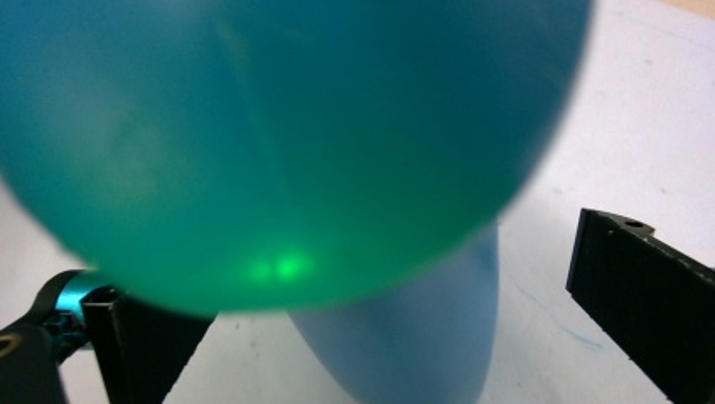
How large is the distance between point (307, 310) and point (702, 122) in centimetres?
21.7

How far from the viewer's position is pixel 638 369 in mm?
133

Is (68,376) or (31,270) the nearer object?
(68,376)

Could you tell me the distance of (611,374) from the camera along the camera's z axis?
0.437ft

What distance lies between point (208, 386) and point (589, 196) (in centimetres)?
19.7

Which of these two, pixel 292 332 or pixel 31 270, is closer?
pixel 292 332

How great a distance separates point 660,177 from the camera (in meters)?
0.172

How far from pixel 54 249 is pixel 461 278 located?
0.808 ft

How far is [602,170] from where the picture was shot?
180mm

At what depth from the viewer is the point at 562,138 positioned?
196 mm

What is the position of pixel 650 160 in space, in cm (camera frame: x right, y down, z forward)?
(14.3, -2.0, 17.8)

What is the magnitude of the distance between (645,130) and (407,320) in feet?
0.515

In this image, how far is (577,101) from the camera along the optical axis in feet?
0.681

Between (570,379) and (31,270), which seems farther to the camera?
(31,270)

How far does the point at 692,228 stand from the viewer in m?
0.156

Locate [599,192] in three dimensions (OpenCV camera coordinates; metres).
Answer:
(0.116, -0.004, 0.174)

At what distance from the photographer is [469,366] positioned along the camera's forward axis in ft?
0.448
